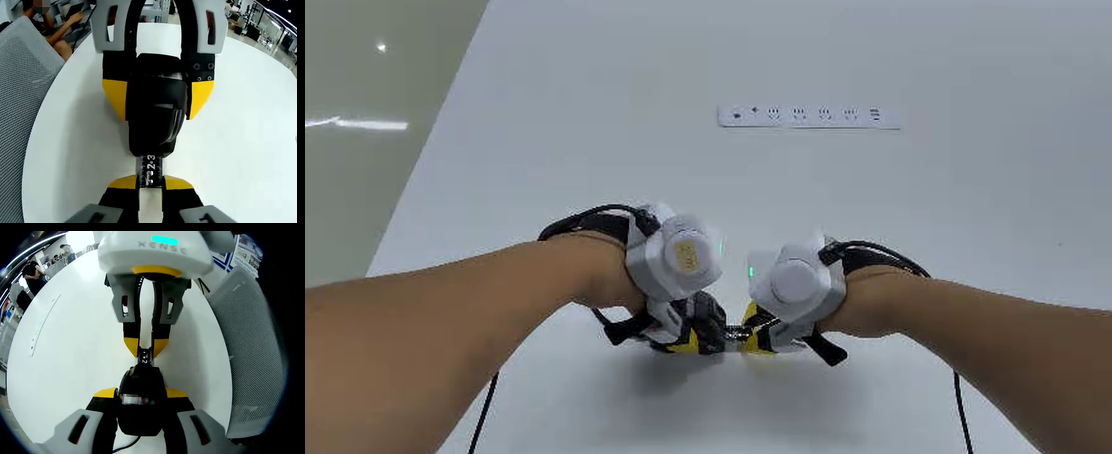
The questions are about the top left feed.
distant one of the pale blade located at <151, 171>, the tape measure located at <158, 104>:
the pale blade
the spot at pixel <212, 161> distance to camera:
13 cm
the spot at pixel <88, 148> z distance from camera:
13 cm
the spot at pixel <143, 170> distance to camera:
11 cm
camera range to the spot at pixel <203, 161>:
13 cm
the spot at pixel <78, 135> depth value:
14 cm
